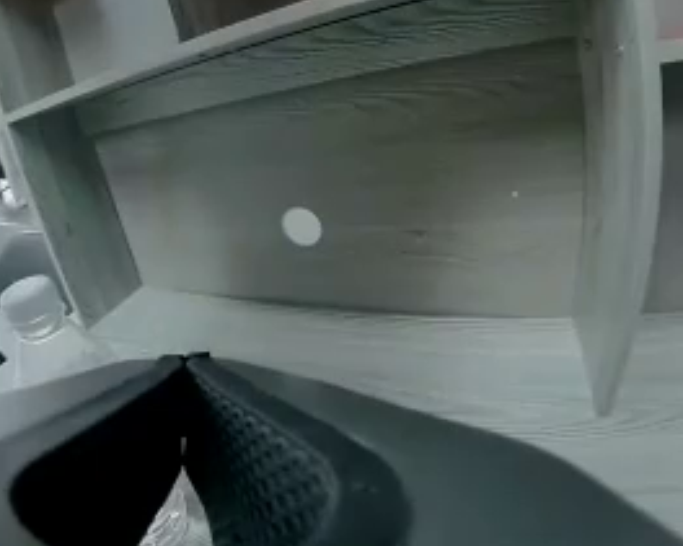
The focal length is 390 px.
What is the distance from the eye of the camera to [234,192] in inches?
18.46

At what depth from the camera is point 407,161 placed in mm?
395

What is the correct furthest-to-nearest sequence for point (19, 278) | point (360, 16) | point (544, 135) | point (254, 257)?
1. point (19, 278)
2. point (254, 257)
3. point (544, 135)
4. point (360, 16)

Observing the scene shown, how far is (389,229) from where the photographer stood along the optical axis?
44.3 centimetres

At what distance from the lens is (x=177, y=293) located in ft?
1.956

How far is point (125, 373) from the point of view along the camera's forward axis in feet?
0.304

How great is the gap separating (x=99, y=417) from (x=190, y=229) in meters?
0.486

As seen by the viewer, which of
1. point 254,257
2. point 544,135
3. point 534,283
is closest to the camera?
point 544,135

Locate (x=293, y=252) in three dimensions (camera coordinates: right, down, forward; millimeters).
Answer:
(-58, -25, 495)

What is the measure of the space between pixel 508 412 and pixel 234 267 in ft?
1.195

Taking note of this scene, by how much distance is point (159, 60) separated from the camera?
0.833ft

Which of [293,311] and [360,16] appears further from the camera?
[293,311]

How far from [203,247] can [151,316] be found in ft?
0.450

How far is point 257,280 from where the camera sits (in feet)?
1.768

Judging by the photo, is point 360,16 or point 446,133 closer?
point 360,16

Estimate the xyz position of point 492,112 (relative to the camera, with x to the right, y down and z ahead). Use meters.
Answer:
(0.144, -0.135, 0.348)

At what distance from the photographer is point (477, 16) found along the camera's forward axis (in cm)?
29.2

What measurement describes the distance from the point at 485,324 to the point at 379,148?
22.6 cm

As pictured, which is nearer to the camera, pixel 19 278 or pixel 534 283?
pixel 534 283

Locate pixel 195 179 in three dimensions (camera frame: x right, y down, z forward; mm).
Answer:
(-185, -117, 471)

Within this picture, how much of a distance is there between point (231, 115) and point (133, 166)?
19.4 centimetres

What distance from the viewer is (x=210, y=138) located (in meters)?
0.431

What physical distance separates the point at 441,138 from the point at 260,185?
21.0 cm
